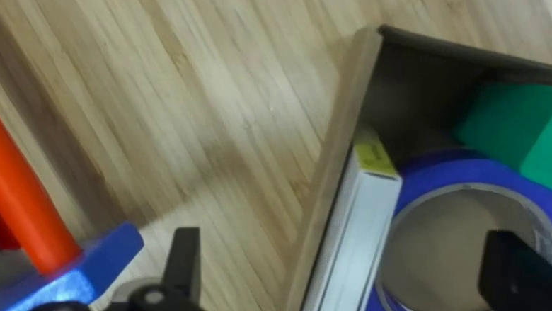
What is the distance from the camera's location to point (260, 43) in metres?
0.254

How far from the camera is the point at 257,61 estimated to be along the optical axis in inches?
10.07

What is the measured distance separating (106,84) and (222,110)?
0.061m

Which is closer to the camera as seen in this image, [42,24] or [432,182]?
[432,182]

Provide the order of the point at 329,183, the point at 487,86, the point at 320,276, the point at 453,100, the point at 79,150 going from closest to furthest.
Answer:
the point at 320,276, the point at 329,183, the point at 487,86, the point at 453,100, the point at 79,150

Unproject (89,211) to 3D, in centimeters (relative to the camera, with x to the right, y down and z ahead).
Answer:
(-10.3, 3.1, 27.9)

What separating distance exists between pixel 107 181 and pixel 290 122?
0.103m

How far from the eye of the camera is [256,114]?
26.1cm

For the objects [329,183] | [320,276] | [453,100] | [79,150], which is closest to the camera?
[320,276]

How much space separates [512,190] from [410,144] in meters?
0.051

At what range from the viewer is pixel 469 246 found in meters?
0.261

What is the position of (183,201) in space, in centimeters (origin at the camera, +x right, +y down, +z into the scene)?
(-4.9, 2.5, 27.3)

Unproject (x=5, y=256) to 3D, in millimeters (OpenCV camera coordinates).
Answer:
(-152, 57, 282)

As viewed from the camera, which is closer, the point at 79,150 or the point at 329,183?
the point at 329,183

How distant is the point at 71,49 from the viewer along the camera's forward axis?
26.2cm

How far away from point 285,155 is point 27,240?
12.6 centimetres

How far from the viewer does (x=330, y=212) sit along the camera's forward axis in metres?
0.185

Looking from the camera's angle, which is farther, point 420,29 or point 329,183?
point 420,29

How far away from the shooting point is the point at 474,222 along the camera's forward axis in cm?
25.8

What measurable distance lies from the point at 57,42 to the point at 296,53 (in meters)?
0.121

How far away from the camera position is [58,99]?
268mm

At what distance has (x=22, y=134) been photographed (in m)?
0.274
